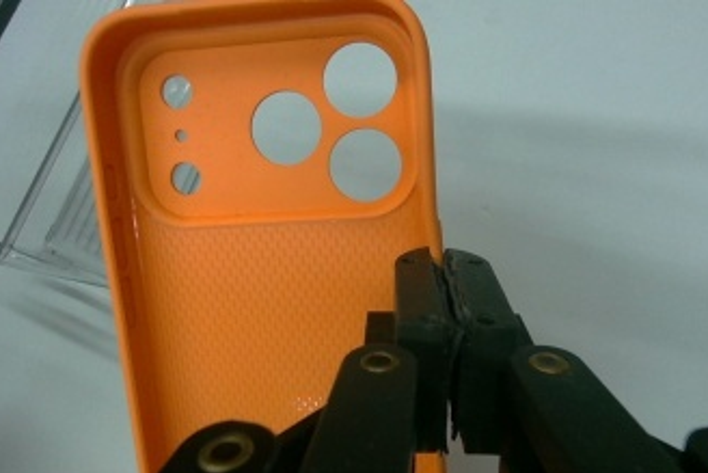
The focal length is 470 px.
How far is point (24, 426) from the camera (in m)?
0.247
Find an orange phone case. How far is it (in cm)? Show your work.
Location: (251, 258)
Endpoints: (103, 250), (435, 204)
Size in pixels = sqrt((435 - 103)**2 + (250 - 204)**2) = 335 px
Physical size ~ 6.8 cm
Depth = focal length * physical size / size in pixels = 470 * 6.8 / 335 = 9.5 cm
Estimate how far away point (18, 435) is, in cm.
24.7
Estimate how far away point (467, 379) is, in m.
0.072
